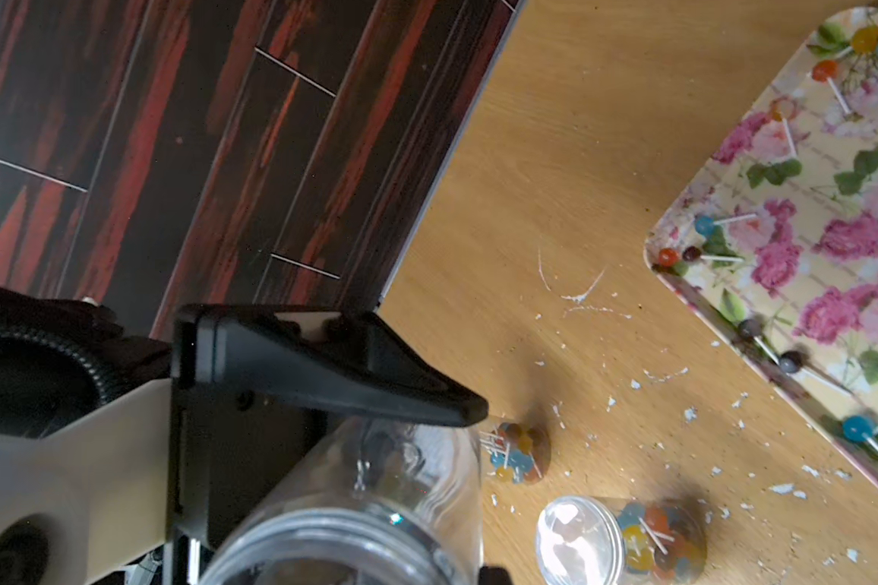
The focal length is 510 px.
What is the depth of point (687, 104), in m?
0.450
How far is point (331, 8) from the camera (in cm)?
63.8
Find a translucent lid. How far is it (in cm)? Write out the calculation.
Location: (579, 536)
Edge pixels: (536, 549), (622, 549)
Span in pixels = 622 - 536 = 86 px
True span ~ 5.1 cm
Distance from the camera = focal length * true span / span in pixels = 510 * 5.1 / 86 = 30.2 cm
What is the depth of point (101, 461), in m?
0.130
